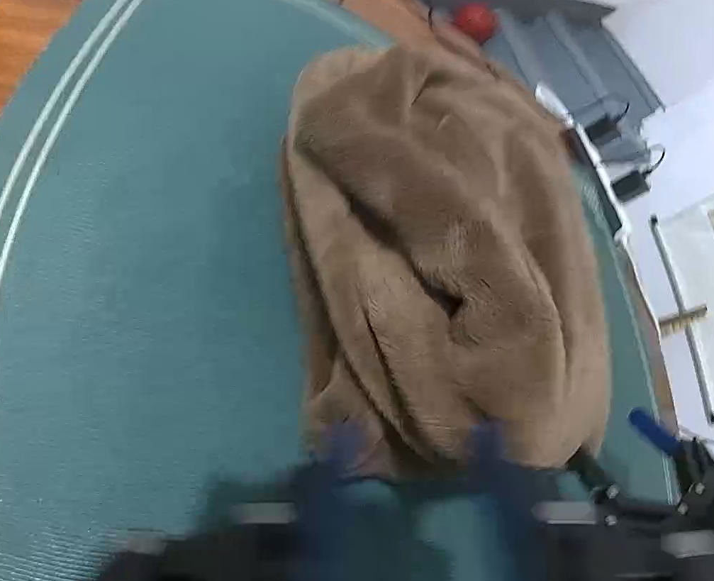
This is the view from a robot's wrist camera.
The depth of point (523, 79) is 1521 millimeters.
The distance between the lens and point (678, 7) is 1359 millimeters.
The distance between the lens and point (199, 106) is 246 millimeters.
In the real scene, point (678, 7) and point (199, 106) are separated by 2373 millimeters, point to point.
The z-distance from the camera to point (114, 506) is 139 millimeters.
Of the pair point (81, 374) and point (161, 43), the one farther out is point (161, 43).
